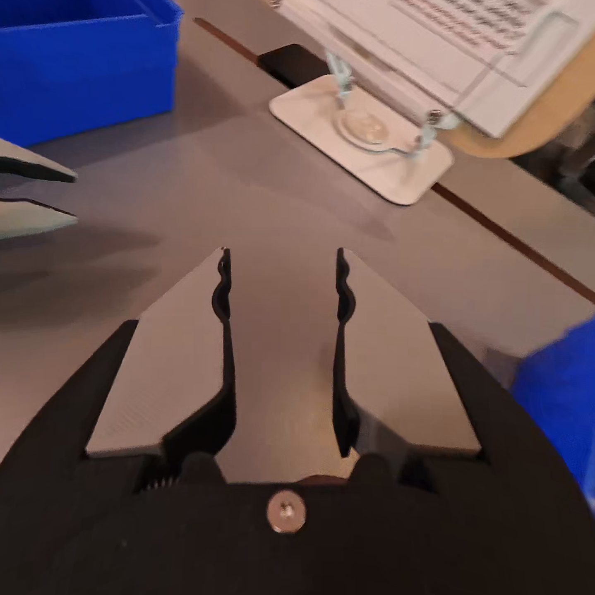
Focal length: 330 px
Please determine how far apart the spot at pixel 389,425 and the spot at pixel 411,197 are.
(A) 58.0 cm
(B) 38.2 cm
(B)
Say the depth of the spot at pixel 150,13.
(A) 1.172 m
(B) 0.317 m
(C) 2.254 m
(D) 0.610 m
(B)
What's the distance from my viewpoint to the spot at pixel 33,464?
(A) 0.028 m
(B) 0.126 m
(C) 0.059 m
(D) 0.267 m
(C)
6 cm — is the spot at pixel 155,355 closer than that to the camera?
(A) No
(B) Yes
(A)
